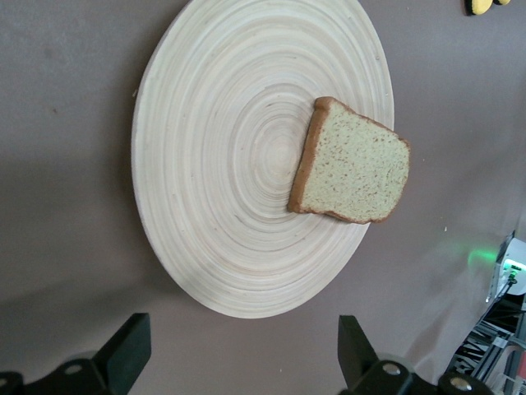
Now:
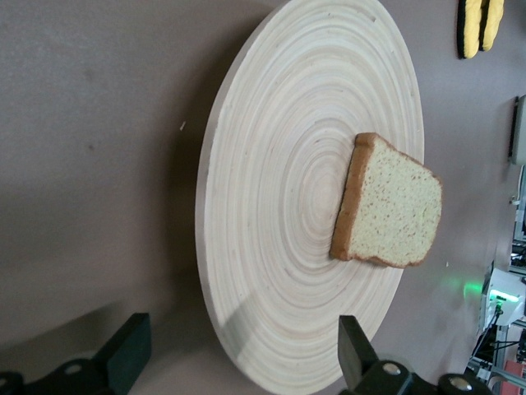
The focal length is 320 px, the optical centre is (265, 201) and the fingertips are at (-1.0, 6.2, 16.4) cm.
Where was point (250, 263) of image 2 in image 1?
[195, 207]
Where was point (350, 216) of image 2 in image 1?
[304, 174]
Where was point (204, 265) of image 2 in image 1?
[139, 204]
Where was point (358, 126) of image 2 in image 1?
[318, 90]
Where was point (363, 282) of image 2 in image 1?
[325, 235]
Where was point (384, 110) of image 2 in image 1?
[347, 75]
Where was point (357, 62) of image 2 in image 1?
[309, 29]
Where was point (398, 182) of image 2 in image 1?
[357, 143]
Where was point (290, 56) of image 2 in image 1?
[226, 29]
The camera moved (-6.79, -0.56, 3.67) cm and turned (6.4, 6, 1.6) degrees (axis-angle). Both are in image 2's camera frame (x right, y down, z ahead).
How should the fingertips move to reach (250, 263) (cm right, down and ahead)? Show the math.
Match in image 1: (195, 207)
Lens distortion: small
Without the rotation = (195, 207) rotated by (-6.4, -6, -1.6) degrees = (159, 246)
Parallax in x = 159 - 250 = -91 px
Pixels from centre = 159 - 265 = -106 px
Depth = (focal length * move right - pixels from centre * move ahead) / parallax = (320 * (-6.79) - (-106) * 3.67) / (-91) = (-2172.8 - (-389.02)) / (-91) = -1783.78 / (-91) = 19.6 cm
Right of the camera = (x - centre x) * depth / focal length = (250 - 265) * 19.6 / 320 = -0.9 cm
Down from the camera = (y - centre y) * depth / focal length = (263 - 201) * 19.6 / 320 = 3.8 cm
Offset = (right, down, depth) - fingertips = (-0.9, 3.8, 19.6) - (-1.0, 6.2, 16.4) = (0.1, -2.4, 3.2) cm
Between the fingers? no
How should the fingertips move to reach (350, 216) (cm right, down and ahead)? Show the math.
Match in image 1: (304, 174)
Lens distortion: small
Without the rotation = (304, 174) rotated by (-6.4, -6, -1.6) degrees = (270, 209)
Parallax in x = 270 - 350 = -80 px
Pixels from centre = 270 - 265 = 5 px
Depth = (focal length * move right - pixels from centre * move ahead) / parallax = (320 * (-6.79) - 5 * 3.67) / (-80) = (-2172.8 - 18.35) / (-80) = -2191.15 / (-80) = 27.4 cm
Right of the camera = (x - centre x) * depth / focal length = (350 - 265) * 27.4 / 320 = 7.3 cm
Down from the camera = (y - centre y) * depth / focal length = (216 - 201) * 27.4 / 320 = 1.3 cm
Offset = (right, down, depth) - fingertips = (7.3, 1.3, 27.4) - (-1.0, 6.2, 16.4) = (8.3, -4.9, 11.0) cm
Between the fingers? no
